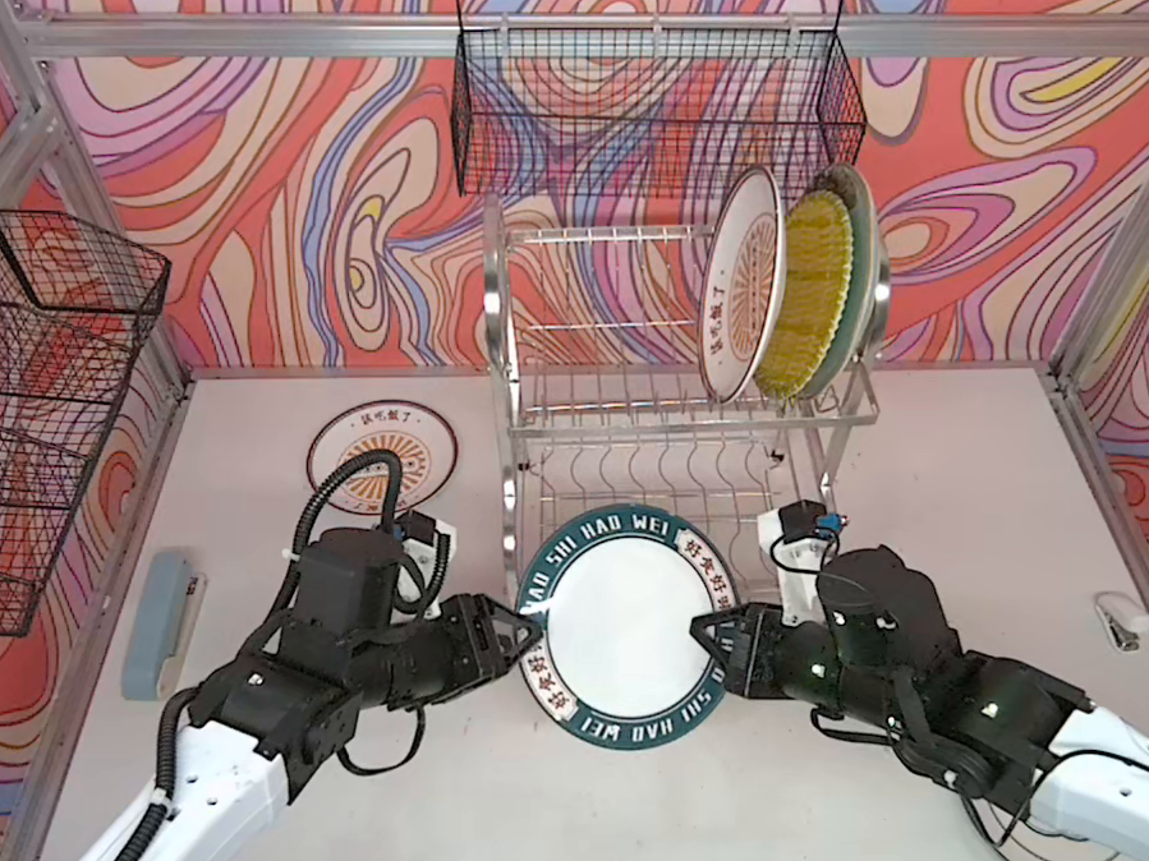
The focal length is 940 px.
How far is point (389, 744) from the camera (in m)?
0.679
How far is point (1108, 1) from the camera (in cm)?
91.3
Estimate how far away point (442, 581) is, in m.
0.684
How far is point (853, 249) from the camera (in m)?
0.727
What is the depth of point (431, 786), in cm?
91.1
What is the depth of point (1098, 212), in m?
1.099
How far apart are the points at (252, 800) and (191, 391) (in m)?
0.833
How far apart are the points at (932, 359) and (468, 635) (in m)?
0.850
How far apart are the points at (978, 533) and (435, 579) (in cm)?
68.9
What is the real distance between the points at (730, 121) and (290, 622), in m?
0.720
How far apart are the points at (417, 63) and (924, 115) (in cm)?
54.1
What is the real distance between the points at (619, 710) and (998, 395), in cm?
75.2
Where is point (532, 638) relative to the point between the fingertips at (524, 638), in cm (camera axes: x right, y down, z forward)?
0.8, -0.5, -2.8
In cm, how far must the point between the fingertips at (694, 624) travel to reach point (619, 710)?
9.6
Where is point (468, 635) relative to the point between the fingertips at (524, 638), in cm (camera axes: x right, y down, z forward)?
-3.5, -2.1, -10.2
